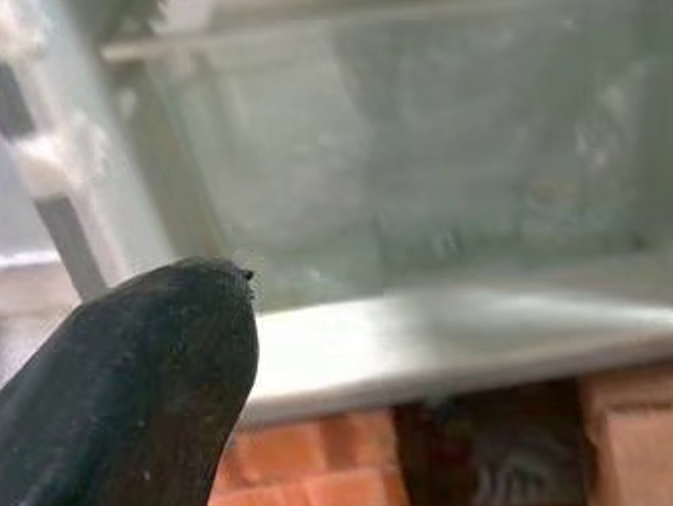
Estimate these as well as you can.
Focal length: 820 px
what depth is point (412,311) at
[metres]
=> 0.618 m
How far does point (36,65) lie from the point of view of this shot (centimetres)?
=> 43.7 cm
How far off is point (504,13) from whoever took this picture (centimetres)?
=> 50.5 cm
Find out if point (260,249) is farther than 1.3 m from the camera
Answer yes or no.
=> no
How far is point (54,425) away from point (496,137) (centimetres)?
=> 52.6 cm
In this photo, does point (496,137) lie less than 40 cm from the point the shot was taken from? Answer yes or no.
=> no
